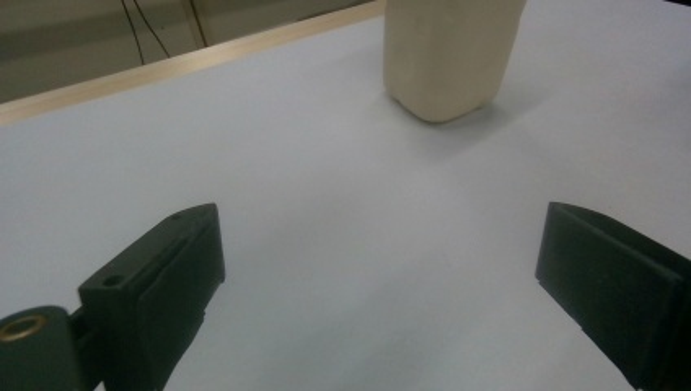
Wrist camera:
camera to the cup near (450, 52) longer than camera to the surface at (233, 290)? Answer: yes
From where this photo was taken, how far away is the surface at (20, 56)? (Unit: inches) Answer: 42.1 in
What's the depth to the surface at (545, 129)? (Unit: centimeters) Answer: 28.4 cm
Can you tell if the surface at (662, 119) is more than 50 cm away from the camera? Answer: no
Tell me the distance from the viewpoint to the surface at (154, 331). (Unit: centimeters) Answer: 6.4 cm
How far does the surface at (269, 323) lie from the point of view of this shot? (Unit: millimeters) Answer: 183 mm
